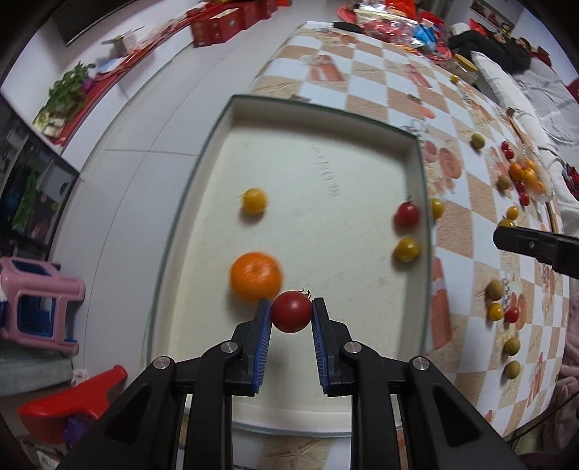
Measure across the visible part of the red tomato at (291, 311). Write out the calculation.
Real size ≈ 2.2 cm
Endpoints: (291, 290), (291, 332)
Apparent size = 332 - 290 = 42 px
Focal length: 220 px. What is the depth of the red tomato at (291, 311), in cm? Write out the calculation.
Distance from the camera = focal length · real size / apparent size = 220 · 2.2 / 42 = 11.5 cm
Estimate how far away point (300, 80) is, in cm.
25.6
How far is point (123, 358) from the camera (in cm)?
63.6
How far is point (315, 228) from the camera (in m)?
0.193
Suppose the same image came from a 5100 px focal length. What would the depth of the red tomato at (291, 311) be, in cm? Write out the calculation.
Distance from the camera = focal length · real size / apparent size = 5100 · 2.2 / 42 = 267.1 cm
